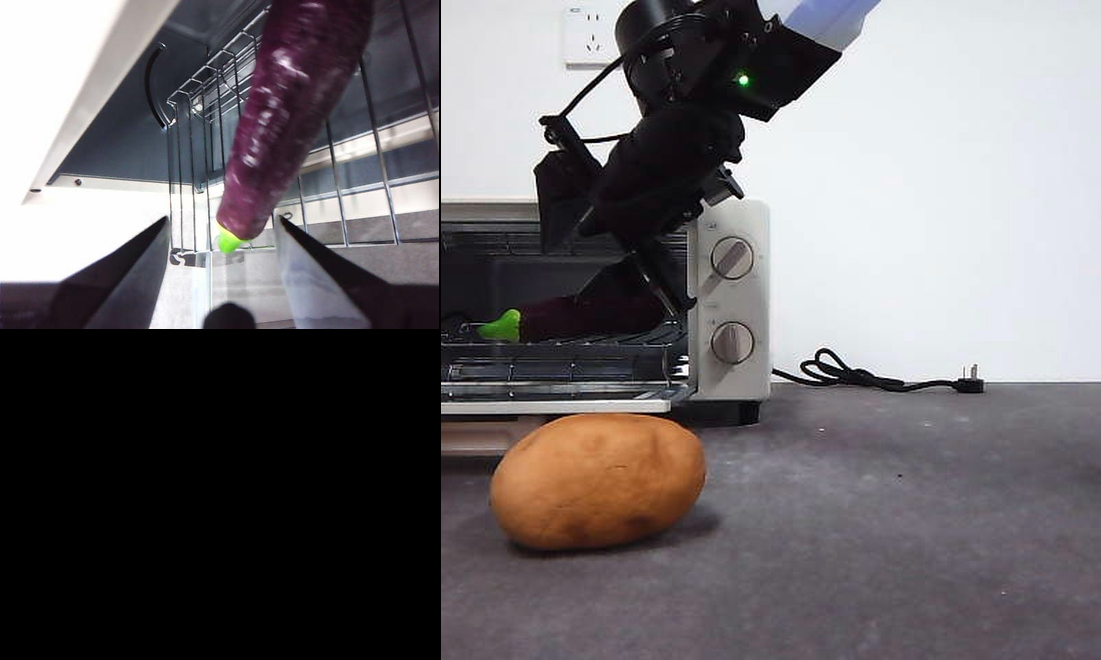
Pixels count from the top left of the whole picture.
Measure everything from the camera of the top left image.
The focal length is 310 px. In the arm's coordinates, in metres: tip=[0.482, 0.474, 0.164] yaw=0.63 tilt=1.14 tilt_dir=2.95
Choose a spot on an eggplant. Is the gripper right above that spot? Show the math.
Eggplant: pixel (295, 116)
Spot straight below the gripper: (387, 244)
Error right in the image ≈ 0.030 m (measured in the arm's xy plane; from this camera angle, the point appears left of the landing spot)
Error up in the image ≈ 0.044 m
Image right, in the arm's axes = (cos(yaw), sin(yaw)) = (cos(0.63), sin(0.63)) = (0.808, 0.589)
Image up, in the arm's axes = (-sin(yaw), cos(yaw)) = (-0.589, 0.808)
Move = error right × image right + error up × image up = 0.030 × (0.808, 0.589) + 0.044 × (-0.589, 0.808) = (-0.002, 0.053) m
Goal = tip + move = (0.482, 0.474) + (-0.002, 0.053) = (0.480, 0.527) m
Length of the move = √((-0.002)² + 0.053²) = 0.053 m
Lined up (within 0.02 m)? 0.053 ≥ 0.02, so no
